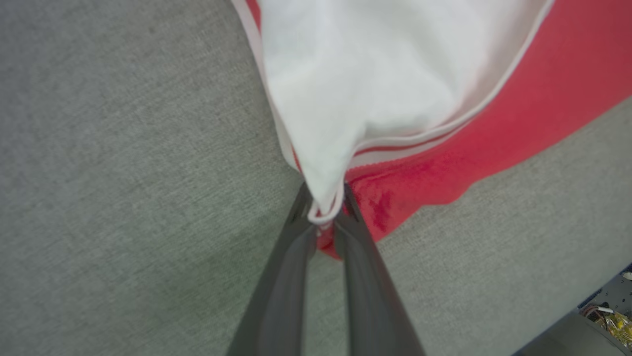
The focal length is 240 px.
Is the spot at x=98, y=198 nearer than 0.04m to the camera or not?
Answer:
No
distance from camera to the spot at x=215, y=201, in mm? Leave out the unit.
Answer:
97
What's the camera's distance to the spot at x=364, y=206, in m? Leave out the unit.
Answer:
0.101
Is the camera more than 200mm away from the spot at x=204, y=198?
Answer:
No
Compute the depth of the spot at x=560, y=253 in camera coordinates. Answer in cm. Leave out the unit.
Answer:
12.7
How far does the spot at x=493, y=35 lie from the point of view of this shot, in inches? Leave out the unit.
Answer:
3.9
